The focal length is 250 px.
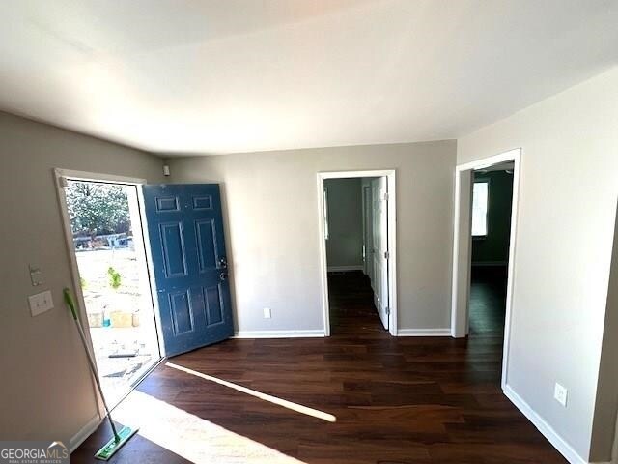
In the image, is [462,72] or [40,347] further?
[40,347]

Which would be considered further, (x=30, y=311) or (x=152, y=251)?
(x=152, y=251)

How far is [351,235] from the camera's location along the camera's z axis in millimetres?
5805

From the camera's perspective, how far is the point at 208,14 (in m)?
0.77

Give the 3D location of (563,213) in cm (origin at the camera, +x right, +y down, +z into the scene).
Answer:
(154, -11, 151)

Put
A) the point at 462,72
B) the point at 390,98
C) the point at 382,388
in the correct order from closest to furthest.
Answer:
1. the point at 462,72
2. the point at 390,98
3. the point at 382,388

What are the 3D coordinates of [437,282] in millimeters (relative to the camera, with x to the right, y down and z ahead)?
(1490, 586, 2887)

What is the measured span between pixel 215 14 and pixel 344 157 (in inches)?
84.6

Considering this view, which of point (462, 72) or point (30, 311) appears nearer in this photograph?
point (462, 72)

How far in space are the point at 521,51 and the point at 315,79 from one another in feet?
2.88

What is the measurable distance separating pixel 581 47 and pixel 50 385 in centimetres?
337

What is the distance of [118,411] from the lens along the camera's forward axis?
208 cm

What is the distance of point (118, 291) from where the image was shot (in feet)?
9.50

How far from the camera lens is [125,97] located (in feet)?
4.35

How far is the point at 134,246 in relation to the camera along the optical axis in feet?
8.84

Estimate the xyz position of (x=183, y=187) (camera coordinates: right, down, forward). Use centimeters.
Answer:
(-135, -48, 270)

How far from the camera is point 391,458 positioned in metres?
1.62

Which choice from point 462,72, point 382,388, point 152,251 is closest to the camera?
point 462,72

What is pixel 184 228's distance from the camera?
2746 mm

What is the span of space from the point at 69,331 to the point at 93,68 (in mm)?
1768

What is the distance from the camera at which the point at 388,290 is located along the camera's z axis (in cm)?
303

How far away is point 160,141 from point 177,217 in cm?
80

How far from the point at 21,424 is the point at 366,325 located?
3.08 metres
